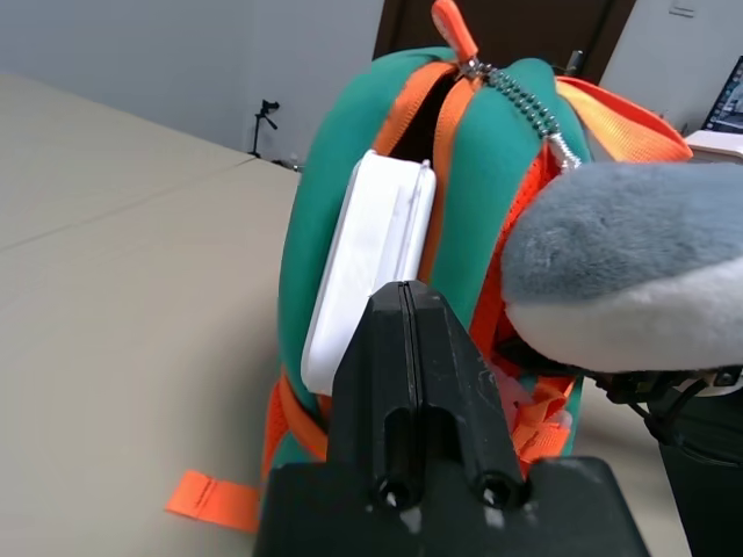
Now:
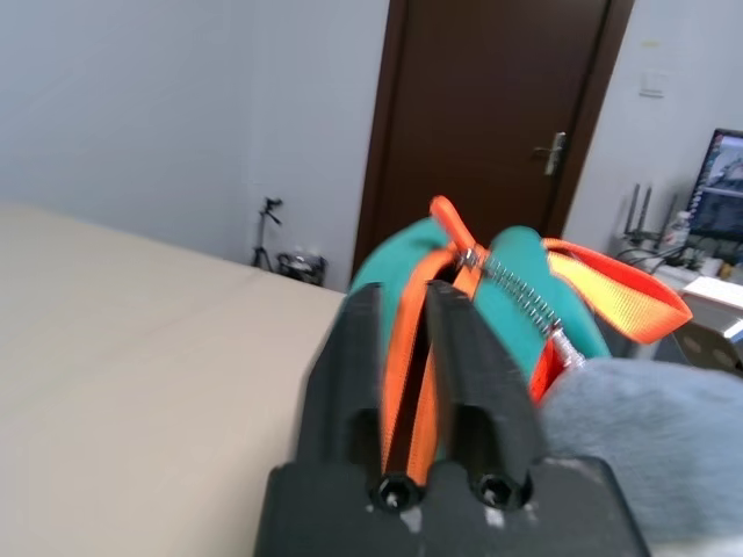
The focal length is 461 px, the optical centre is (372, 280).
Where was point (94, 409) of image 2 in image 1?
[82, 258]
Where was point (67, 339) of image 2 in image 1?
[54, 196]
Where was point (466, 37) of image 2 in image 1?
out of view
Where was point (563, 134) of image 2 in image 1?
[581, 52]
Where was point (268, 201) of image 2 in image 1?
[265, 103]
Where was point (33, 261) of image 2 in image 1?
[14, 123]
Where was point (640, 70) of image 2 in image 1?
out of view
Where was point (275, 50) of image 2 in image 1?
out of view
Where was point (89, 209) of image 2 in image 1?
[75, 91]
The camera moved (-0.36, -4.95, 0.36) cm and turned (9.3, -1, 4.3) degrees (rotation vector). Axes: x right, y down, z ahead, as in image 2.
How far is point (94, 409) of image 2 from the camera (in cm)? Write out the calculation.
In image 1: (82, 258)
Lens distortion: small
With the camera's turn undone = (82, 258) rotated by (-9.3, 1, -4.3) degrees = (92, 354)
Shift in y = 354 - 409 = -55 px
Pixels from centre = 354 - 280 = 74 px
Depth = (focal length * move down - pixels from centre * move ahead) / shift = (461 * (-4.95) - 74 * 0.36) / (-55) = (-2281.95 - 26.64) / (-55) = -2308.59 / (-55) = 42.0 cm
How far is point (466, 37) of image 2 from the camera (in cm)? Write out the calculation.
In image 1: out of view, so can't triangulate
Estimated depth ≈ 202.7 cm
